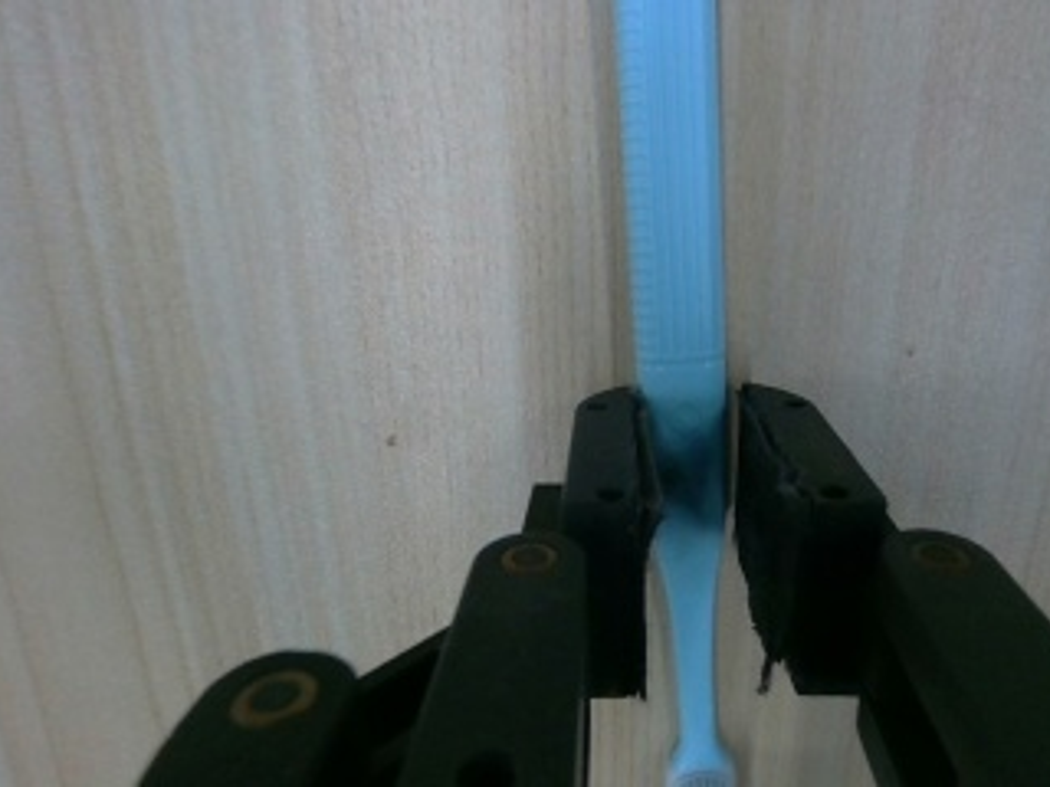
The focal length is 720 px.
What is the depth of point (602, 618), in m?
0.070
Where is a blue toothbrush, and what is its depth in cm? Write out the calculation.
Pixel: (671, 214)
Opposite edges: (641, 394), (727, 391)
Span in pixels = √((727 − 641)² + (394 − 391)²) = 86 px
True span ≈ 1.1 cm
Depth = focal length × true span / span in pixels = 720 × 1.1 / 86 = 9.2 cm
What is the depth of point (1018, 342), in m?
0.108
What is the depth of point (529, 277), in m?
0.103
